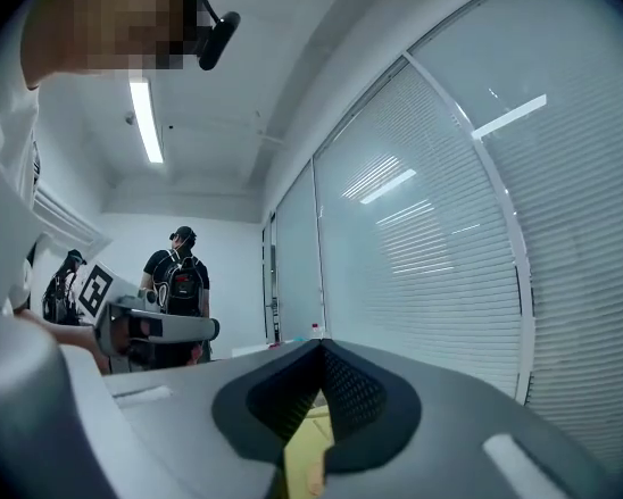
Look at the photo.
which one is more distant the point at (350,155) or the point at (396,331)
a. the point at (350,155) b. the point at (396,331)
a. the point at (350,155)

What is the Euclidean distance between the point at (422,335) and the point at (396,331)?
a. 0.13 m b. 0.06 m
a. 0.13 m

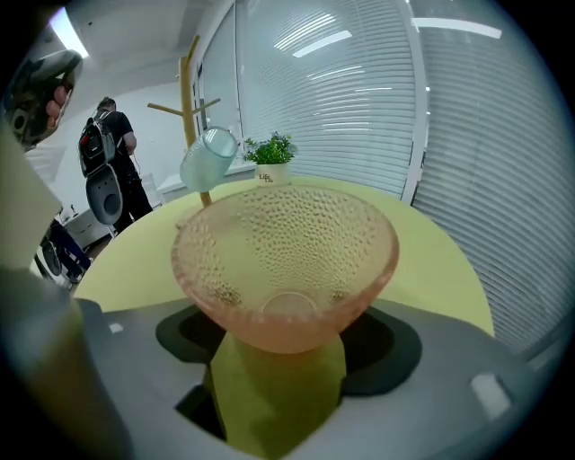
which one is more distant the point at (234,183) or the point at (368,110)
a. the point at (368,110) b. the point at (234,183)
b. the point at (234,183)

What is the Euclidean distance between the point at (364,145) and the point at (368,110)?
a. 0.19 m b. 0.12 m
b. 0.12 m

